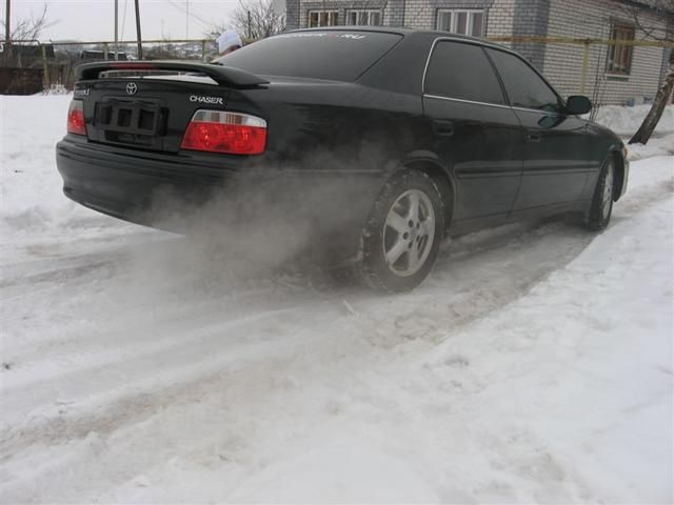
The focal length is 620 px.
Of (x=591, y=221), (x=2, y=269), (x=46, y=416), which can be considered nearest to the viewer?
(x=46, y=416)

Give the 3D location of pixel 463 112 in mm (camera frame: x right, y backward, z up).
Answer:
(801, -3914, 888)

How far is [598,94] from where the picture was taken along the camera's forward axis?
18156 millimetres

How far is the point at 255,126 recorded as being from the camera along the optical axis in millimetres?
2914

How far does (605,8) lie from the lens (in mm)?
18047

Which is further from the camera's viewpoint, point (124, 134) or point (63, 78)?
point (63, 78)

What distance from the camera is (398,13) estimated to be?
16531 mm

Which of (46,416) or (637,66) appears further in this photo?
(637,66)

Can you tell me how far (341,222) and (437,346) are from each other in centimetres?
83

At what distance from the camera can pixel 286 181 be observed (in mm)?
3018

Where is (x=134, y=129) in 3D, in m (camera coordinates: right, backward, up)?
(-1.04, -3.19, 0.63)

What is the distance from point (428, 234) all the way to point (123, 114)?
6.18 feet

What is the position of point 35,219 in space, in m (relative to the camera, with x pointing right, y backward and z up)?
(-2.39, -4.92, 0.26)

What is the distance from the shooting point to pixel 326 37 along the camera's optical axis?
3.94 meters

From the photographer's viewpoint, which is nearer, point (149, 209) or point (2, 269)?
point (149, 209)

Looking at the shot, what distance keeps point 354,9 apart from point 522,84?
43.9 feet

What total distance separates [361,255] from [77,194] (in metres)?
1.68

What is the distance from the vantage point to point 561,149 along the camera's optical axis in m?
4.92

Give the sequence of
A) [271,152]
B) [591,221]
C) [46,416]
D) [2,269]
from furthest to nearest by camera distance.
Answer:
[591,221], [2,269], [271,152], [46,416]

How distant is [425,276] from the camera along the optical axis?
3928mm

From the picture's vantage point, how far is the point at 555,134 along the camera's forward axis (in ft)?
15.9

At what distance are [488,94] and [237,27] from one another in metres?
23.8

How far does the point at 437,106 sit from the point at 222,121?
1425 mm
